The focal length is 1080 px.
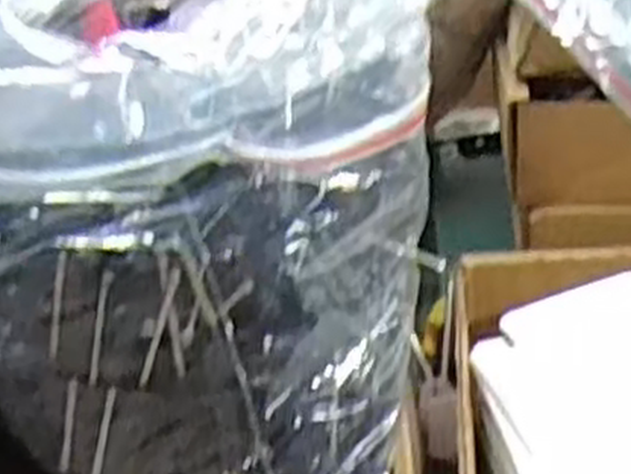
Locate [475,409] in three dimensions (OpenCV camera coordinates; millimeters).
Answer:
(65, 71, 437)

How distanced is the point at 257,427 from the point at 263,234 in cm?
6.3

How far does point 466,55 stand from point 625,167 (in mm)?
155

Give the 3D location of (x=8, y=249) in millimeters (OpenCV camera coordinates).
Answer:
(-93, 4, 339)

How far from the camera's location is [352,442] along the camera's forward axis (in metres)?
0.38

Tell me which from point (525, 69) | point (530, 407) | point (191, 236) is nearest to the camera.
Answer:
point (191, 236)

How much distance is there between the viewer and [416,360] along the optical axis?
522mm

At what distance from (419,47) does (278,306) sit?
11.5cm

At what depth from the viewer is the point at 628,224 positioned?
0.55 metres

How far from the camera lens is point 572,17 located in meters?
0.49

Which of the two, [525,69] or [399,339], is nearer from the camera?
[399,339]

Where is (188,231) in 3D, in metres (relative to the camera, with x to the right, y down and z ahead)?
(-0.038, -0.001, 0.337)

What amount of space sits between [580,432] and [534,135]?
0.608 feet

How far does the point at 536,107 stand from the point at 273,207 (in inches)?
8.83

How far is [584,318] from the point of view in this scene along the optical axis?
1.506 feet

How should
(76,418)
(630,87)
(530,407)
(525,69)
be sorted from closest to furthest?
(76,418) → (530,407) → (630,87) → (525,69)

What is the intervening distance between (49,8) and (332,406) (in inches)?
7.44

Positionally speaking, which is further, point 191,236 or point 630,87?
point 630,87

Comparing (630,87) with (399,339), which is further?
(630,87)

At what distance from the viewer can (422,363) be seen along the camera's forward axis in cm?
52.4

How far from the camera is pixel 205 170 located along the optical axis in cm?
33.7

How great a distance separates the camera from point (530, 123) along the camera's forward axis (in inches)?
21.01

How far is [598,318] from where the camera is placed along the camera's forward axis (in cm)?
45.8
